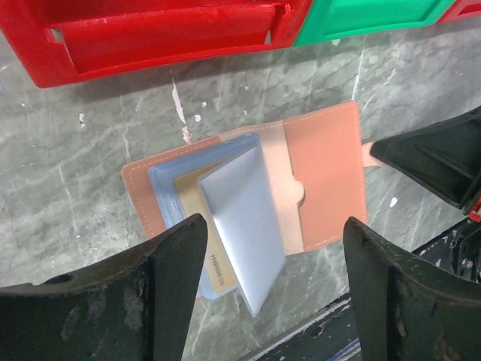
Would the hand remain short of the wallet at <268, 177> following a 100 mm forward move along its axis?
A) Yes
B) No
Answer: B)
